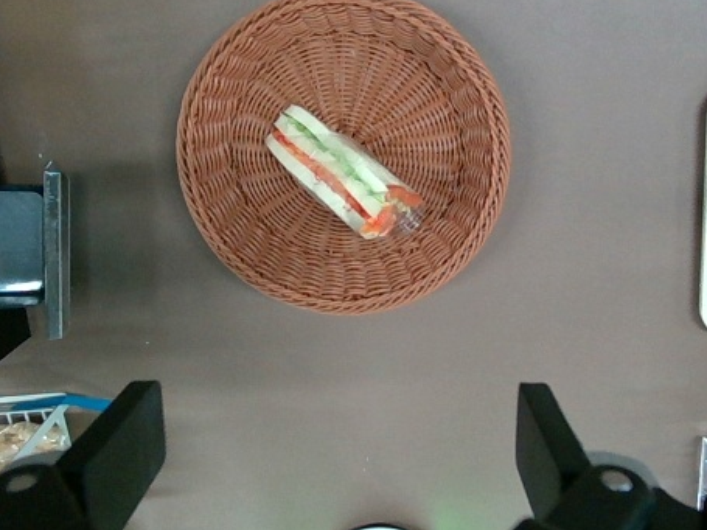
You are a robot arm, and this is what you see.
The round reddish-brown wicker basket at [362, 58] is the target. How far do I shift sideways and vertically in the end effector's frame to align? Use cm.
1.0 centimeters to the left, 11.4 centimeters up
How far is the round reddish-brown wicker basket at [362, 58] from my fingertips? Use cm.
42.1 centimeters
